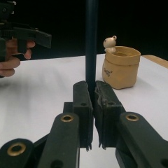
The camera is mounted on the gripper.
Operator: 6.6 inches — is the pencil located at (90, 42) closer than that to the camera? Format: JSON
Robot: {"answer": true}
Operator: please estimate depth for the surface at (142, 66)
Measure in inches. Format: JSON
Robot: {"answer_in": 18.4}
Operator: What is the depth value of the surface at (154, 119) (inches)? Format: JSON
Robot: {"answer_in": 10.1}
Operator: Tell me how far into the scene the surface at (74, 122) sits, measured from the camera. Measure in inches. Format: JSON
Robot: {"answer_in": 2.5}
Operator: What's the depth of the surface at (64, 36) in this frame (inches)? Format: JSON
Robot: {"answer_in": 30.8}
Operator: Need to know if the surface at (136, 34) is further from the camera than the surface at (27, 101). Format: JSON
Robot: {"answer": true}
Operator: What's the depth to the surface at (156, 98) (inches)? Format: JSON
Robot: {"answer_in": 12.3}
